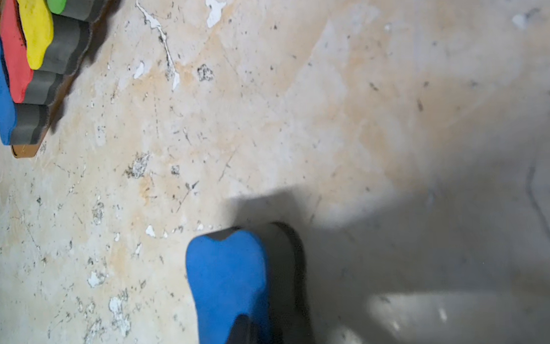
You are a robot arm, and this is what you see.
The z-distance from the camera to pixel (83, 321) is 22.0 cm.
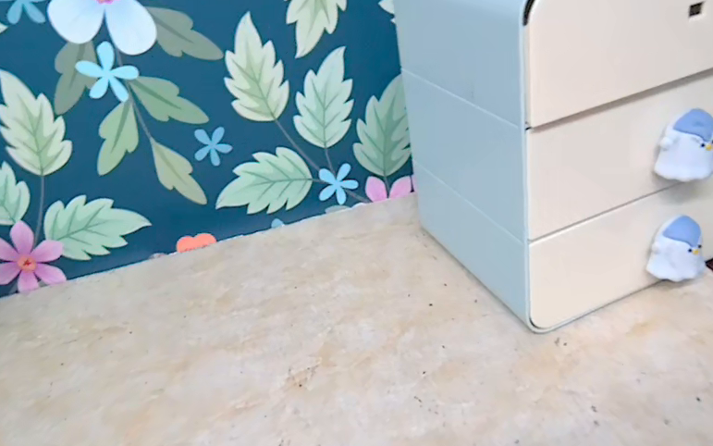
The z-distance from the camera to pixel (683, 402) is 26.9 cm.
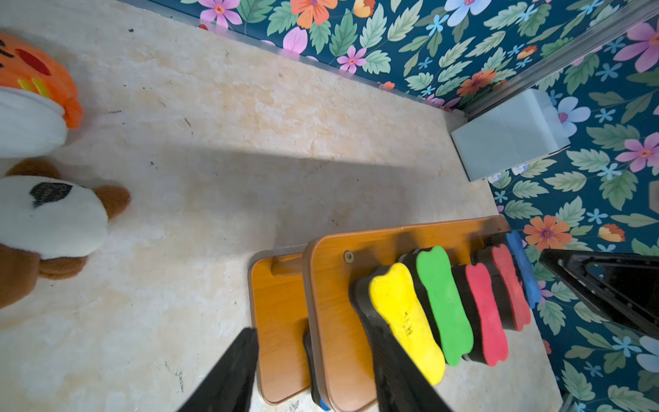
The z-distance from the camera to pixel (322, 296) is 13.8 cm.
